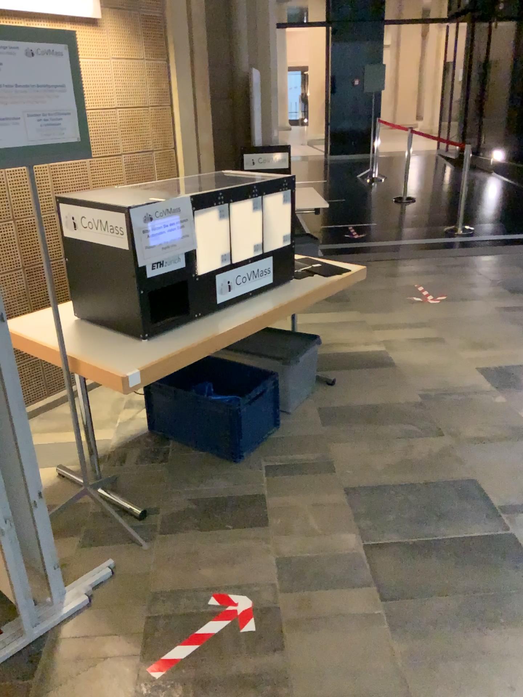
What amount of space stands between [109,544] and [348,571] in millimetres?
918

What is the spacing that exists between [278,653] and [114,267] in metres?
1.46

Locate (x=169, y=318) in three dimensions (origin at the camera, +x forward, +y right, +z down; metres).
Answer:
(2.35, -0.37, -0.09)

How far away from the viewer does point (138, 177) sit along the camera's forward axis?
3557 mm

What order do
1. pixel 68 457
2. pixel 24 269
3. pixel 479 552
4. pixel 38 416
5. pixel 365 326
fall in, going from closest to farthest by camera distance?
pixel 479 552 < pixel 68 457 < pixel 24 269 < pixel 38 416 < pixel 365 326

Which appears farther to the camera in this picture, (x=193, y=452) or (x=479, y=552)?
(x=193, y=452)

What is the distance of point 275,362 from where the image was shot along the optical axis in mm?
3113

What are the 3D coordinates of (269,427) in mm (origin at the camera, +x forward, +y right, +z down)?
(2959, 48, 443)

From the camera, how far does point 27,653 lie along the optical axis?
5.93 ft

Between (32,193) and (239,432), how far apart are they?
5.22 ft

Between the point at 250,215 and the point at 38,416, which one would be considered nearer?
the point at 250,215

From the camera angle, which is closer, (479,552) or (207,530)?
(479,552)

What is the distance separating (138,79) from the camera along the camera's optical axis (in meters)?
3.39

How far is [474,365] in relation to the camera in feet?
11.9

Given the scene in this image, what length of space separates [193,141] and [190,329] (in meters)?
1.95

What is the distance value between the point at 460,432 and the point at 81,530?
1846mm

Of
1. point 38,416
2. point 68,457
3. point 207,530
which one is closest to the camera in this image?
point 207,530

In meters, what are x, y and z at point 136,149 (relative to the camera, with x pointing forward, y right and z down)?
(3.48, -0.75, -1.15)

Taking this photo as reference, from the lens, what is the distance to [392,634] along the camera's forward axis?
183 cm

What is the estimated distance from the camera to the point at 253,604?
6.41ft

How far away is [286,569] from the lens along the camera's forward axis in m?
2.11

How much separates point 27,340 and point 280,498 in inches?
49.2

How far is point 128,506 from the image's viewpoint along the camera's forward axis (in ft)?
8.03
